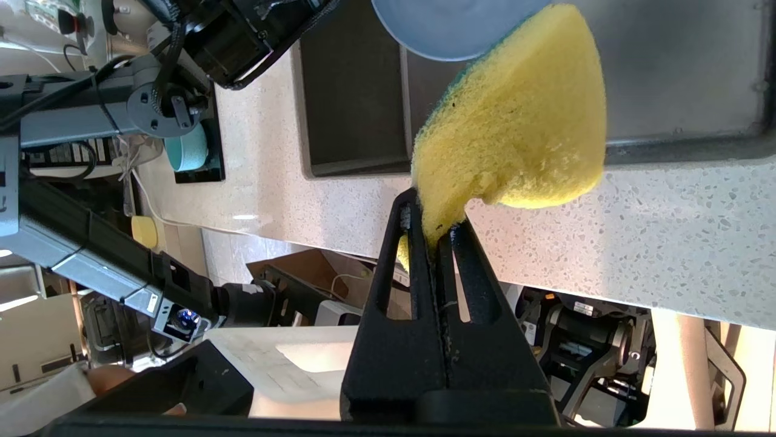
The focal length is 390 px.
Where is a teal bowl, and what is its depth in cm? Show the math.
Pixel: (187, 147)
Edges: (168, 159), (207, 142)
Size in pixels = √((207 - 168)² + (159 - 142)²) = 43 px
True size ≈ 9.2 cm
Depth = focal length · true size / size in pixels = 390 · 9.2 / 43 = 83.4 cm
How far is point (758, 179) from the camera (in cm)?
22.6
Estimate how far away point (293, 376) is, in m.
0.314
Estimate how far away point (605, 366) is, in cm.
93.3
